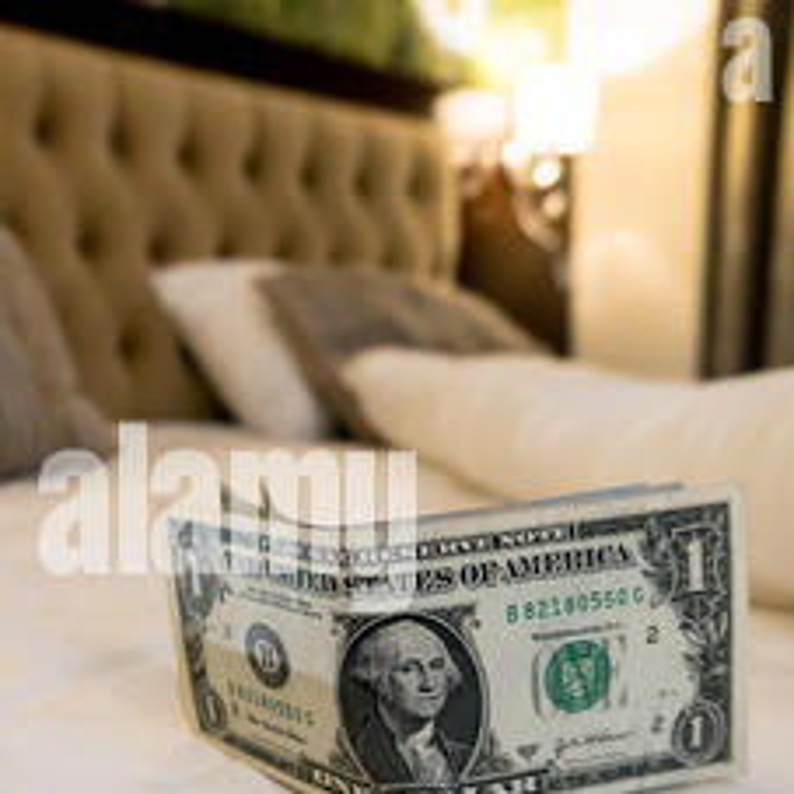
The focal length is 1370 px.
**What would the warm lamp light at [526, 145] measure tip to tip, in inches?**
14.9 inches end to end.

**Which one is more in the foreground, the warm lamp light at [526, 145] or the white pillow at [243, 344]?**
Going with the white pillow.

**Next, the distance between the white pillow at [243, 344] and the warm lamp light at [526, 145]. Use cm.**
Roughly 92.0 centimetres.

